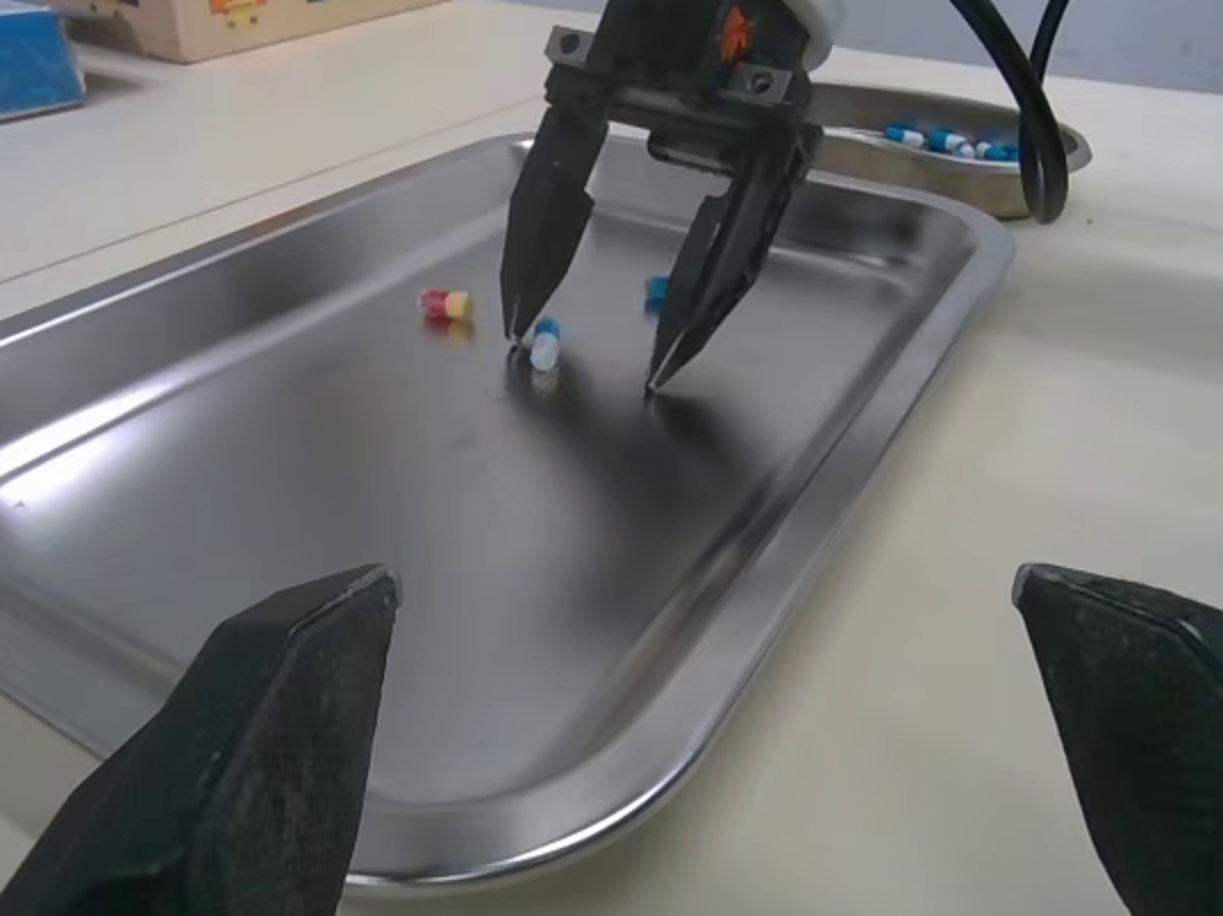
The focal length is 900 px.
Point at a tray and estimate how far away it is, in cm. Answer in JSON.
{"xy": [239, 421], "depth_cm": 23.4}
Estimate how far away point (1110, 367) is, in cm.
26.6
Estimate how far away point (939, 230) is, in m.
0.306
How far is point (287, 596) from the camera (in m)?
0.087
